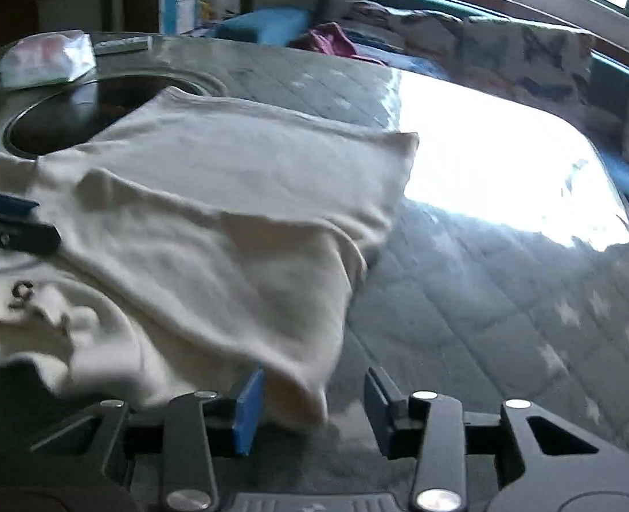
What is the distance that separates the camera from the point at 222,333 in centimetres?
19.7

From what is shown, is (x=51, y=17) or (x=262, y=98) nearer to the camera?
(x=262, y=98)

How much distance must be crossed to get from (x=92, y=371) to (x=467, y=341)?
0.635 ft

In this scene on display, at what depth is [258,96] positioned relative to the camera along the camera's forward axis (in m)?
0.469

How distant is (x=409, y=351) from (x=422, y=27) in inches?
69.72

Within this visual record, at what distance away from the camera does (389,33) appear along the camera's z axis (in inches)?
64.14

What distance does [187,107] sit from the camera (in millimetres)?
412

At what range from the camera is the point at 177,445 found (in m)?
0.073

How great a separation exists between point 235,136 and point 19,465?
343 millimetres

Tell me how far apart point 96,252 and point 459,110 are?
467 mm

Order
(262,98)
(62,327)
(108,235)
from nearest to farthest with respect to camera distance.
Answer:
(62,327), (108,235), (262,98)

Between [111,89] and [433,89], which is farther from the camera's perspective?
[433,89]

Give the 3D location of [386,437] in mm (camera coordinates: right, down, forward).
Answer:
(17, 43, 96)

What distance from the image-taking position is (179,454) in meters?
0.070

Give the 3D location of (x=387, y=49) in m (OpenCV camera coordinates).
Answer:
(0.307, -0.868, 1.633)

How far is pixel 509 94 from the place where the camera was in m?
1.596

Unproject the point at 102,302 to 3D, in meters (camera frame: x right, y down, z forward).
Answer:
(-0.105, 0.023, 0.194)

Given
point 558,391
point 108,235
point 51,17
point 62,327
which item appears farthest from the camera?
point 51,17

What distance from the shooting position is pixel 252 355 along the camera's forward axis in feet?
0.603

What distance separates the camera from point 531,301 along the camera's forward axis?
0.260m

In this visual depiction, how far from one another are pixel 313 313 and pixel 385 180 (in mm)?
166

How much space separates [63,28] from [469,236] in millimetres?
2904

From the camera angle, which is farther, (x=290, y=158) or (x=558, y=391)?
(x=290, y=158)
